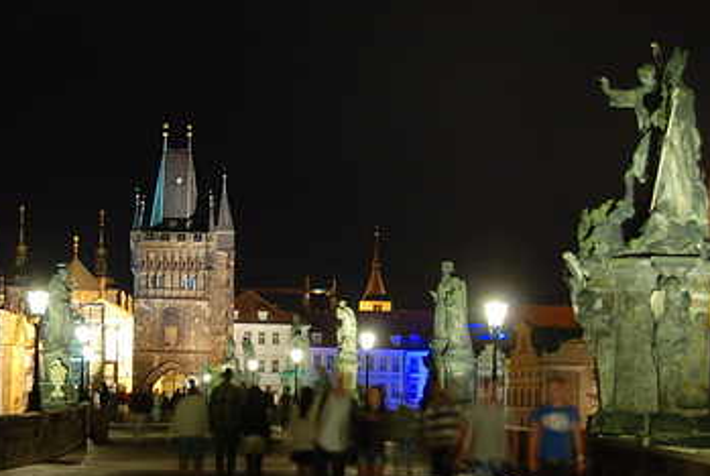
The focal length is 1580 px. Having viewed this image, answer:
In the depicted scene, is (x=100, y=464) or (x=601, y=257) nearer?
(x=601, y=257)

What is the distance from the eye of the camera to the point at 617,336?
19498 millimetres

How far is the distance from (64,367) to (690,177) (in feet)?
83.9

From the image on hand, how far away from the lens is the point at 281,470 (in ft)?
92.0

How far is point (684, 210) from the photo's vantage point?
738 inches

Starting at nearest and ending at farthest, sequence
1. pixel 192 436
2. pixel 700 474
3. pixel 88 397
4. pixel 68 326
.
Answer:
pixel 700 474
pixel 192 436
pixel 68 326
pixel 88 397

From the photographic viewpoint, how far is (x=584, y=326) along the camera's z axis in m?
19.9

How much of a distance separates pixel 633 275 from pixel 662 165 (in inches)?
52.9

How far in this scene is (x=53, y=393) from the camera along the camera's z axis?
41429mm

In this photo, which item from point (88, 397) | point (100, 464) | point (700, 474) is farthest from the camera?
point (88, 397)

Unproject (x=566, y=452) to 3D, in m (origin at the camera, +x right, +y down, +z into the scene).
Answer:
(1.78, 1.81, 13.36)

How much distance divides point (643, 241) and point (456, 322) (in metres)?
15.2

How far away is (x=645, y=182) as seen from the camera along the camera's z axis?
63.4ft

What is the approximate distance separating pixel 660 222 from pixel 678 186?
488 millimetres

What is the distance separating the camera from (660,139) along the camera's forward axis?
19319 millimetres

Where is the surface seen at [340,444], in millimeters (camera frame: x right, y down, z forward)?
(-141, 2055, 15708)

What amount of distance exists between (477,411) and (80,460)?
16708 mm

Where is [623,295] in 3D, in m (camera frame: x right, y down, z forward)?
(3.25, 0.71, 19.32)

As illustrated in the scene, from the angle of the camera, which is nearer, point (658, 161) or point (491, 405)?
point (491, 405)

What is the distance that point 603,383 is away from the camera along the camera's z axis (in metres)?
20.0

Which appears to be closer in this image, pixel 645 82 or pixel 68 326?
pixel 645 82

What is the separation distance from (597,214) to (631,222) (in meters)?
0.57

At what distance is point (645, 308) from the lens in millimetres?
19259
